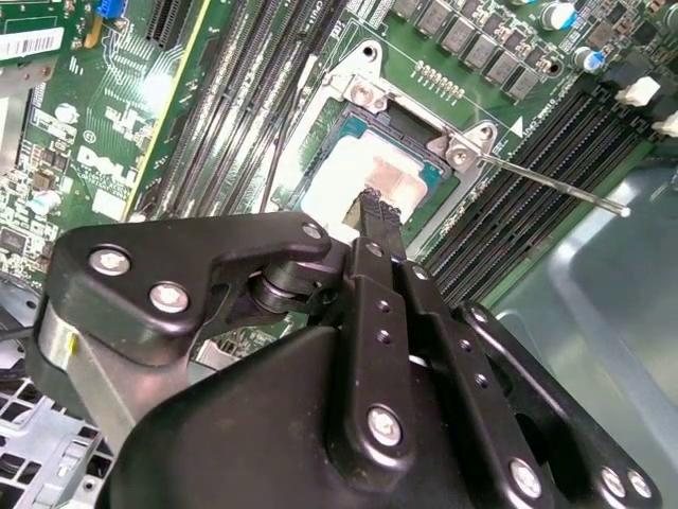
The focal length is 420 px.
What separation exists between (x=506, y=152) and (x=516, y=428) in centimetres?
12.8

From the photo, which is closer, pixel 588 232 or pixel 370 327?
pixel 370 327

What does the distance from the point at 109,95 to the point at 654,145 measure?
0.722 ft

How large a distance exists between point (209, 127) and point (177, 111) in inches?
0.83

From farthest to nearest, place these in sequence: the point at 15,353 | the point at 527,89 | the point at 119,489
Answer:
the point at 15,353 > the point at 527,89 > the point at 119,489

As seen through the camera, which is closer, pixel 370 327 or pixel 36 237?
pixel 370 327

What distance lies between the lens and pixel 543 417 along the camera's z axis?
96 millimetres

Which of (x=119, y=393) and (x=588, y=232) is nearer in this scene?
(x=119, y=393)

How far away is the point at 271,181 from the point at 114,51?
76mm

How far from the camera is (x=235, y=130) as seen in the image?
0.554 feet

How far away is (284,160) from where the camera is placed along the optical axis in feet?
0.574

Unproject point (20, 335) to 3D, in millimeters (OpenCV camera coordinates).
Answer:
(-162, 43, 213)

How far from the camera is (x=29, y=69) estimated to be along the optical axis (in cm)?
12.8

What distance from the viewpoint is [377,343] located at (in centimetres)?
7.9

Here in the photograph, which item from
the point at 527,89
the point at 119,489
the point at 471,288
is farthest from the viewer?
the point at 471,288

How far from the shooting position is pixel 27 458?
220 mm

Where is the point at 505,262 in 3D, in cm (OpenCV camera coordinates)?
(8.0, 0.5, 19.8)

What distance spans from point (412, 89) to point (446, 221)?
60 mm

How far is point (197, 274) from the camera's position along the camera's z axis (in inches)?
3.09

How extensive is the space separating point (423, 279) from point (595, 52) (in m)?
0.105

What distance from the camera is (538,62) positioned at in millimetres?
154

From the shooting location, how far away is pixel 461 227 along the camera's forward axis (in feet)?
0.625

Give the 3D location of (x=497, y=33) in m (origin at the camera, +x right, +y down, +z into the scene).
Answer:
(0.057, -0.078, 0.149)
